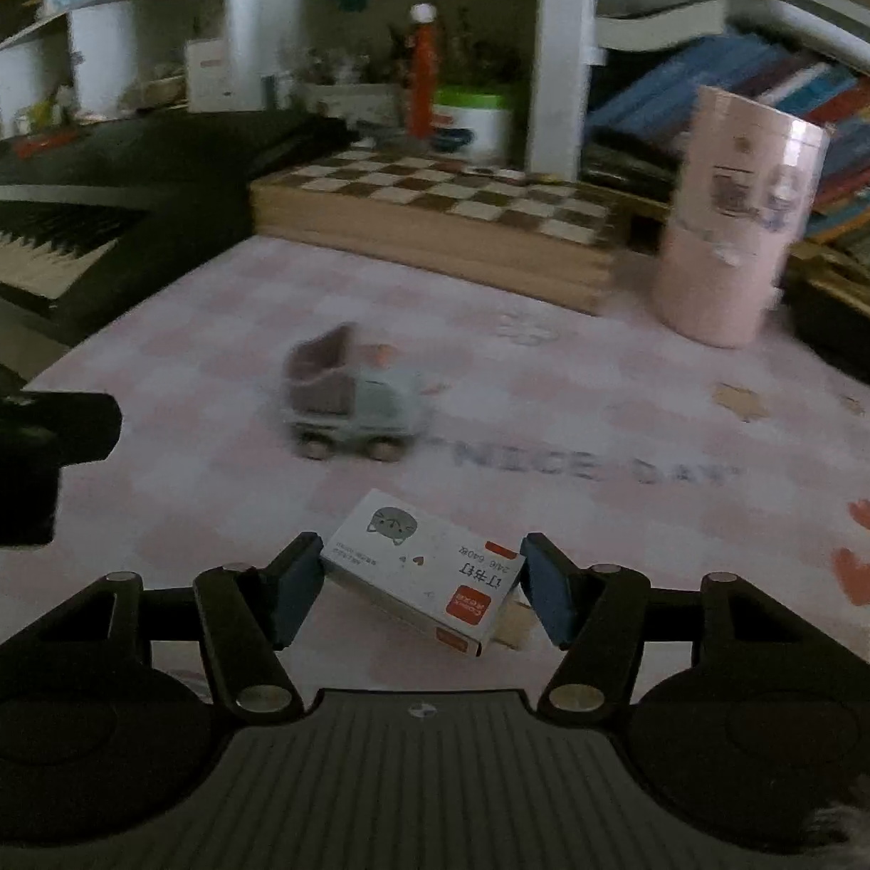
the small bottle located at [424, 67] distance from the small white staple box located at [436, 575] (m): 0.463
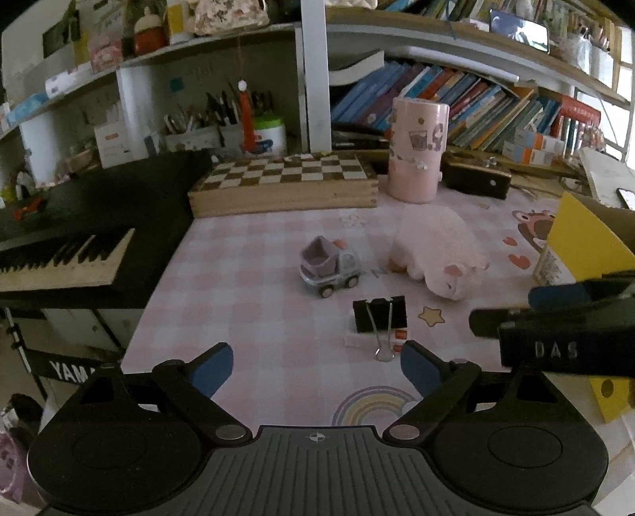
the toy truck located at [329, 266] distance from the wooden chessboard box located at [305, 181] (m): 0.179
